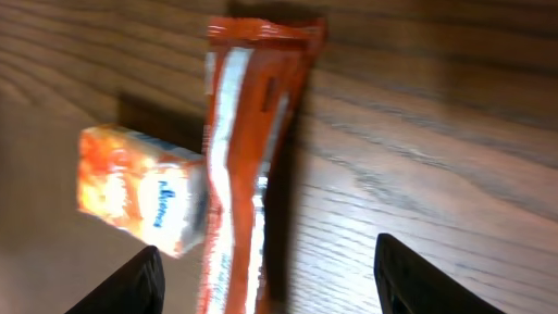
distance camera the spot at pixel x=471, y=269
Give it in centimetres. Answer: 14.6
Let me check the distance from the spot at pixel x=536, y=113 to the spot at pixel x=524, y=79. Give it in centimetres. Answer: 1.2
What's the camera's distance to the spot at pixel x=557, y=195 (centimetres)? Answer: 12.8
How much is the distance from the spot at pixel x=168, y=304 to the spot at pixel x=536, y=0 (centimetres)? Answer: 24.4
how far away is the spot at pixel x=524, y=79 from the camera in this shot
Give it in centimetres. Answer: 12.3
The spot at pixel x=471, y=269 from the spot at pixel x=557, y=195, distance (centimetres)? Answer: 4.2
